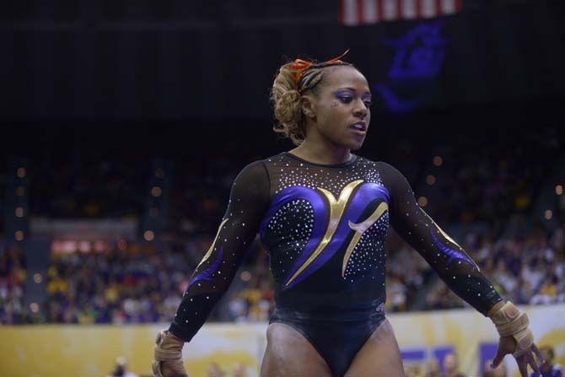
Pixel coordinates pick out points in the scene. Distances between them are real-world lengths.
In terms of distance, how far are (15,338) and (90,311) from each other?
6407 millimetres

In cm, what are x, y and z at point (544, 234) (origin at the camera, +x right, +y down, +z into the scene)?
(569, 101, 3684)

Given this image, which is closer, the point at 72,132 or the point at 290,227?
the point at 290,227

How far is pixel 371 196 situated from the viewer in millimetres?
7176

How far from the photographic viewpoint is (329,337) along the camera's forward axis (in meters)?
6.82

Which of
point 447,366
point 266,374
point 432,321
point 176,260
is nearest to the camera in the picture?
point 266,374

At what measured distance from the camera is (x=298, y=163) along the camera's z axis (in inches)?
289

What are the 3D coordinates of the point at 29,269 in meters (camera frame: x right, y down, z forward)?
(-6.35, 2.04, 42.66)

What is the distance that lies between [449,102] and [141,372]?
15.9 m

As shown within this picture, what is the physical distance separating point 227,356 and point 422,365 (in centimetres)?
343

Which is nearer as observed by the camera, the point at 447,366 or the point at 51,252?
the point at 447,366

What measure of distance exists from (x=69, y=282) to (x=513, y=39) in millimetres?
12075

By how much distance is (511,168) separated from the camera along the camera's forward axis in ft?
149

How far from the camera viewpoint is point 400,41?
4150 centimetres

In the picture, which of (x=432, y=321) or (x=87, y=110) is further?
(x=87, y=110)

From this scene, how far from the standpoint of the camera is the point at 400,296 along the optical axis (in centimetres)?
3541

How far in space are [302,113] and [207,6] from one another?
123 ft

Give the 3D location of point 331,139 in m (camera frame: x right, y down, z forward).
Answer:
(0.21, -0.21, 7.36)

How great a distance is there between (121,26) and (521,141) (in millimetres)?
11417

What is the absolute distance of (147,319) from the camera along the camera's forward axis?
3506 centimetres

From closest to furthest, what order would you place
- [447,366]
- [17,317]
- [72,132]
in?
1. [447,366]
2. [17,317]
3. [72,132]

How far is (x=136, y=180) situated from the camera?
51.1 m

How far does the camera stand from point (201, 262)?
7.36 m
